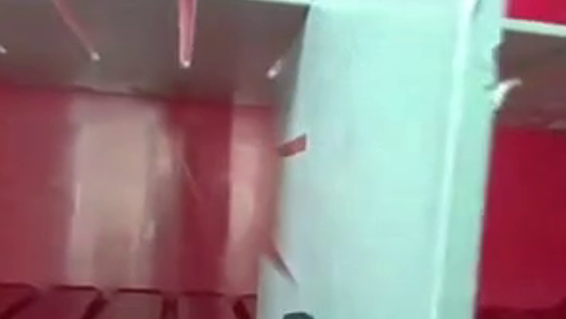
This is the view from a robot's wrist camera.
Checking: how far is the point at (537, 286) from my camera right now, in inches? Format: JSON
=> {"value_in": 10.9}
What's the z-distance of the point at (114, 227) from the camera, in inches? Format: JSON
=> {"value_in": 9.9}
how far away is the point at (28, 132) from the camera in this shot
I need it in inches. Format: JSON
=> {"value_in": 9.8}
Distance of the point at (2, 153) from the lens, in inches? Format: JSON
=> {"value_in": 9.7}
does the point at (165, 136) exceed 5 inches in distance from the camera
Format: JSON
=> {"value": true}
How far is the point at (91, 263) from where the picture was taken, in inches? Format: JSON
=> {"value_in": 9.8}
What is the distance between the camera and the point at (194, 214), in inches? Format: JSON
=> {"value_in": 10.0}
